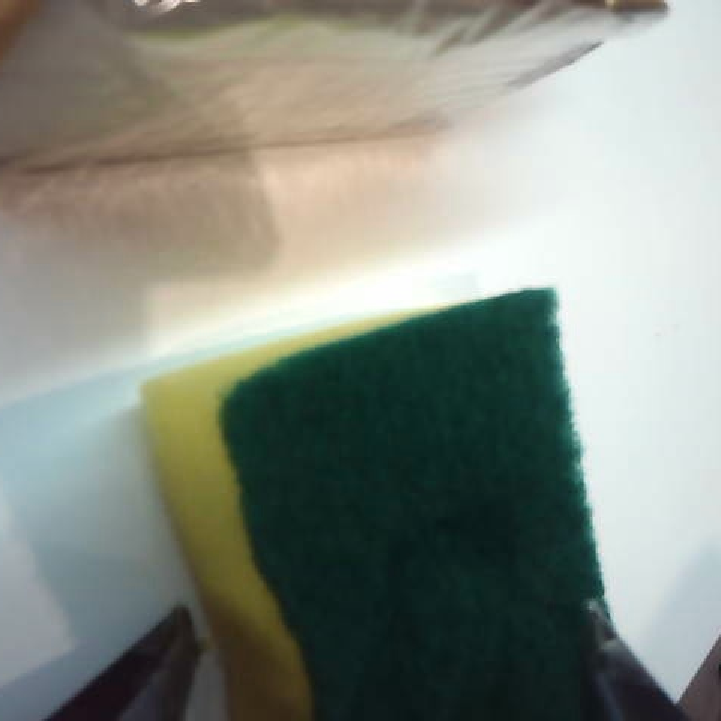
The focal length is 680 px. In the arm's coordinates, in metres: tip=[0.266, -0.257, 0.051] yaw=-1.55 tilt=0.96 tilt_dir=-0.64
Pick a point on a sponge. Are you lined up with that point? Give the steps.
Sponge: pixel (403, 454)
Going straight down, the gripper lands at: (381, 635)
Offset right in the picture: about -0.001 m
Offset up in the picture: about 0.024 m
Picture right, in the arm's axes = (cos(yaw), sin(yaw)) = (cos(-1.55), sin(-1.55)) = (0.021, -1.000)
Picture up, in the arm's axes = (-sin(yaw), cos(yaw)) = (1.000, 0.021)
Move = offset right * picture right + offset up * picture up = -0.001 * (0.021, -1.000) + 0.024 * (1.000, 0.021) = (0.024, 0.002) m
Goal = tip + move = (0.266, -0.257) + (0.024, 0.002) = (0.290, -0.255) m
Distance to move = sqrt(0.024^2 + 0.002^2) = 0.024 m
Lined up (within 0.02 m)? 0.024 >= 0.02, so no
